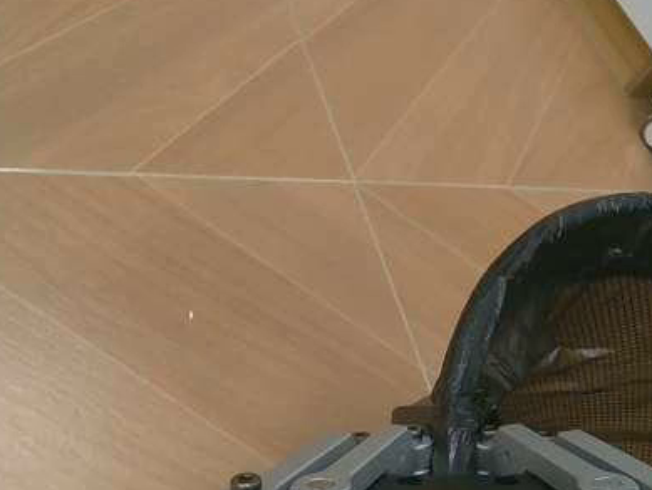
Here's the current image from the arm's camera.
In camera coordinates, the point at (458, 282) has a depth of 62 cm.
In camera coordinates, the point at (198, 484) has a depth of 44 cm.
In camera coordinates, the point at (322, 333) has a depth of 54 cm.
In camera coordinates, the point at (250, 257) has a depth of 56 cm.
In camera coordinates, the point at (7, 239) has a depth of 50 cm.
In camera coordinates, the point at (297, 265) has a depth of 57 cm.
